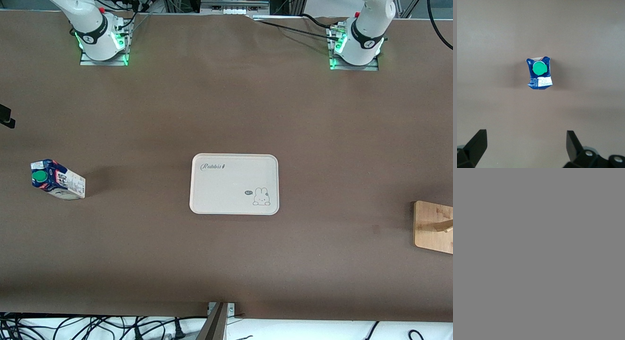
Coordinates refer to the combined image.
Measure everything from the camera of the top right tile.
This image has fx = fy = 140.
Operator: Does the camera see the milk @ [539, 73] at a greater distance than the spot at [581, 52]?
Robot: nope
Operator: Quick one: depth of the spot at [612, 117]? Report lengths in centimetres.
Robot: Somewhere near 55.1 cm.
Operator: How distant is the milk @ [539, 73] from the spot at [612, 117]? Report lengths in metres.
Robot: approx 0.403 m
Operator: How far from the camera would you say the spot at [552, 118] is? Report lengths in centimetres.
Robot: 55.9 cm from the camera.
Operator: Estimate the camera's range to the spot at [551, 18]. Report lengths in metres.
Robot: 0.485 m.
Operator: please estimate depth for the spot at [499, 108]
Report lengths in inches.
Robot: Estimated at 22.0 in.
